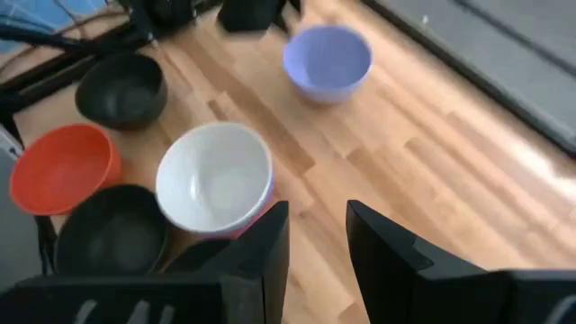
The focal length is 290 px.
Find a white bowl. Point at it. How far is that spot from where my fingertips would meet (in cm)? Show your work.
Where the fingertips would meet: at (321, 212), depth ≈ 10.9 cm
White bowl: at (214, 178), depth ≈ 45.7 cm
Forward = object depth - fingertip depth = 45.7 - 10.9 = 34.8 cm
Right of the fingertips ≈ -13.4 cm
Down from the fingertips ≈ 0.6 cm
Distance = sqrt(forward^2 + right^2 + down^2) = sqrt(34.8^2 + (-13.4)^2 + 0.6^2) = 37.3 cm
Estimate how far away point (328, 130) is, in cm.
51.5
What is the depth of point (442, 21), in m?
1.85
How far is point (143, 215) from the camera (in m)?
0.44
